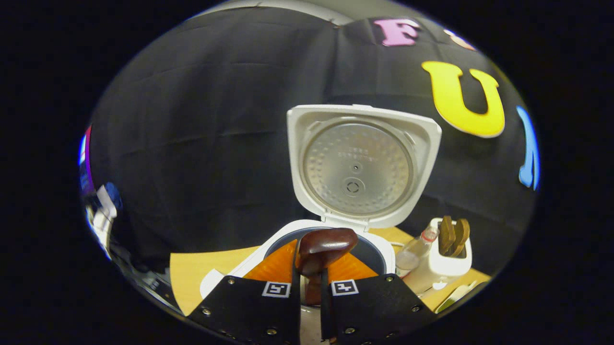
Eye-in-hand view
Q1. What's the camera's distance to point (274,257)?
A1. approx. 0.106 meters

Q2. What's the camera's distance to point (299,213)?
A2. approx. 0.820 meters

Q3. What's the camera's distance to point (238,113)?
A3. approx. 0.608 meters

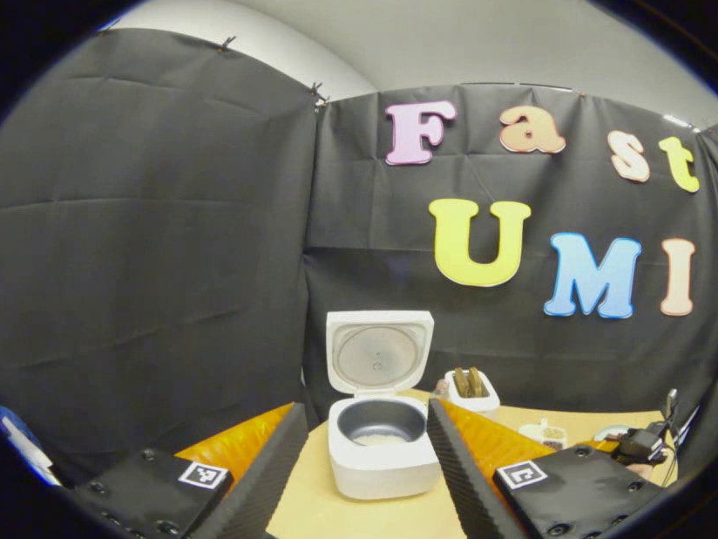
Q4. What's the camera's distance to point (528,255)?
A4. approx. 0.841 meters

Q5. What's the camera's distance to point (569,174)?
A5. approx. 0.733 meters

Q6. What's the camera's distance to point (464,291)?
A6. approx. 0.953 meters

